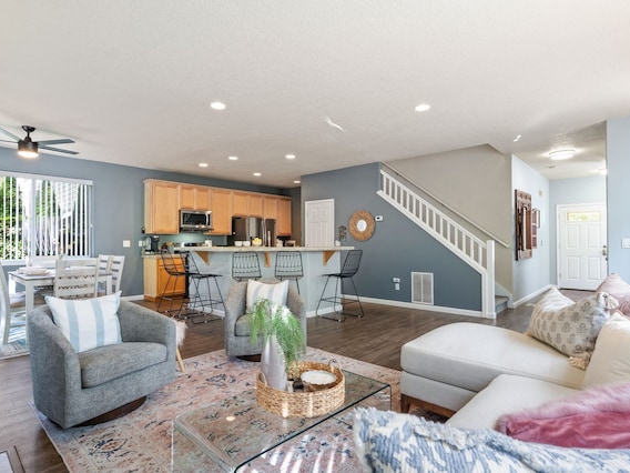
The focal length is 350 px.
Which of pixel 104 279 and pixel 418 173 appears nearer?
pixel 104 279

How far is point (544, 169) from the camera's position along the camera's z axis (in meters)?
7.61

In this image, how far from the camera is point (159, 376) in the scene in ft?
8.12

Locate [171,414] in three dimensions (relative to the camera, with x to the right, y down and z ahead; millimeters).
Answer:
(-992, 1226, 2388)

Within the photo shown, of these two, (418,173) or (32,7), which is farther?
(418,173)

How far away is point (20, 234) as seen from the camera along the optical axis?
5.73 m

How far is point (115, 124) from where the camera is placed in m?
4.43

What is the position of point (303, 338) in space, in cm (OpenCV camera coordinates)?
(-7, 58, 201)

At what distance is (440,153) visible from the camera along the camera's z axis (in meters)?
6.83

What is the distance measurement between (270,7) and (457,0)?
118cm

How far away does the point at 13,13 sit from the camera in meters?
2.21

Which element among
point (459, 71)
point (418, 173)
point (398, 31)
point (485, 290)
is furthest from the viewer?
point (418, 173)

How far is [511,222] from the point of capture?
6.23 meters

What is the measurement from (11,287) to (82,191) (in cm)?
231

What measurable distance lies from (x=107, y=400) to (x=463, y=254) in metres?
5.35

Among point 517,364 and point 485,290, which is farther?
point 485,290

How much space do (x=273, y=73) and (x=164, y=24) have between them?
1.01 metres

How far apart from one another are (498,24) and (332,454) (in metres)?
2.99

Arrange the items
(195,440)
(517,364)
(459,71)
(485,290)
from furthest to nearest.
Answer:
(485,290)
(459,71)
(517,364)
(195,440)

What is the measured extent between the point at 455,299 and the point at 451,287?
0.21 meters

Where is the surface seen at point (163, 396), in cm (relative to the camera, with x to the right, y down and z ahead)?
(-116, 122, 264)

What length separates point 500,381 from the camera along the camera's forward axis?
1883mm

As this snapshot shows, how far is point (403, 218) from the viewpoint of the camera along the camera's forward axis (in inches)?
261
